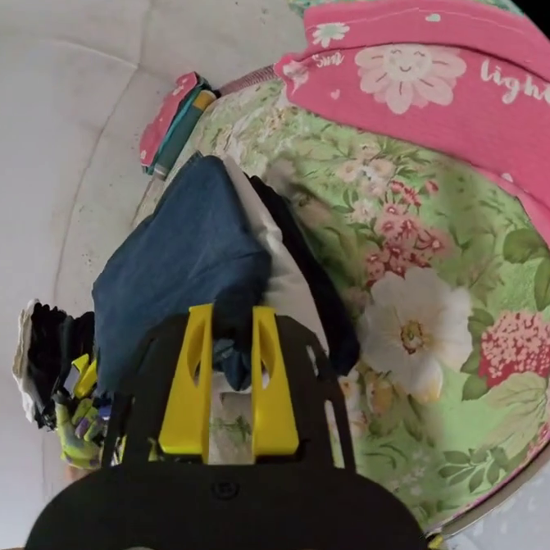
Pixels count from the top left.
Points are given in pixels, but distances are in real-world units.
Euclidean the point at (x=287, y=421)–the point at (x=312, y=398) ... 1.3 centimetres
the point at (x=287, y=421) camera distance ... 6.2 centimetres
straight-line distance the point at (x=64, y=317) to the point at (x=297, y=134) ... 51.6 centimetres
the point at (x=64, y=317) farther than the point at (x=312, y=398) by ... 24.9 centimetres
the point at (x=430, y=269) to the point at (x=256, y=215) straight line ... 13.1 centimetres
